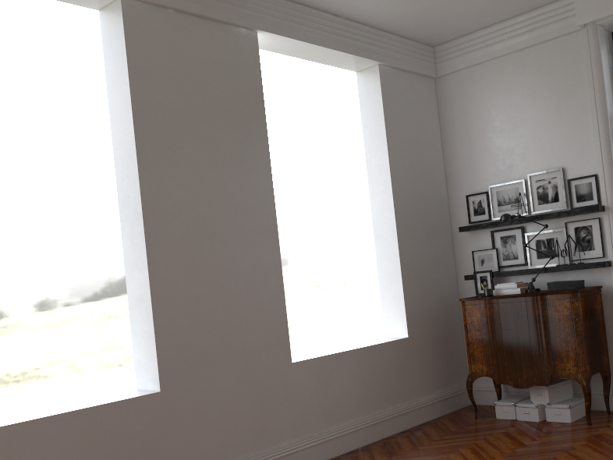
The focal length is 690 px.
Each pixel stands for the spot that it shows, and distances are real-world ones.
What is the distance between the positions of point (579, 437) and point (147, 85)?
14.5ft

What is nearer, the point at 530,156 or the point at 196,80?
the point at 196,80

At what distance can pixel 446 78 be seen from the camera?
7.69m

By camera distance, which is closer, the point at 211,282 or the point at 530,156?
the point at 211,282

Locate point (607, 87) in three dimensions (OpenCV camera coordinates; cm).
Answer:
(283, -134, 650)

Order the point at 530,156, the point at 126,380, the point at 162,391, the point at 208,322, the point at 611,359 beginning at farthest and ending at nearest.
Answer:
the point at 126,380 > the point at 530,156 > the point at 611,359 > the point at 208,322 > the point at 162,391

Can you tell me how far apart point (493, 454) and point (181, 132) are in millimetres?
3488

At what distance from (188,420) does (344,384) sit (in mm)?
1685

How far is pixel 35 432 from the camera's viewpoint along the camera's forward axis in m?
4.12

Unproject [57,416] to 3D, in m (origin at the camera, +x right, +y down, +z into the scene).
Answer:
(-1.52, 1.14, 4.23)

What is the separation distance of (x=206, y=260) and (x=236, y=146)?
3.22ft

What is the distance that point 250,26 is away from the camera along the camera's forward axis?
19.0 feet

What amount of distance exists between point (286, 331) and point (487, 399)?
2.88 metres

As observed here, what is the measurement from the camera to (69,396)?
51.1 ft

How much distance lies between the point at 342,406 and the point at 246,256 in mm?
1659

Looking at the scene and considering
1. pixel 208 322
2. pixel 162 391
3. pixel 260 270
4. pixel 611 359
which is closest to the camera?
pixel 162 391

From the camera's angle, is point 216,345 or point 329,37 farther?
point 329,37

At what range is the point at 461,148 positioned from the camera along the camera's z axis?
7.57 meters

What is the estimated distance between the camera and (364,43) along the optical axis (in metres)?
6.88

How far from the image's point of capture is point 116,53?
5.04m

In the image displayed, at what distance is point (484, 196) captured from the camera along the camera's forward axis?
733cm

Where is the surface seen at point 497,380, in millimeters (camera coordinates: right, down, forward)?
(1831, 1448, 6517)

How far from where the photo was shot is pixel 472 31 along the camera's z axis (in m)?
7.41
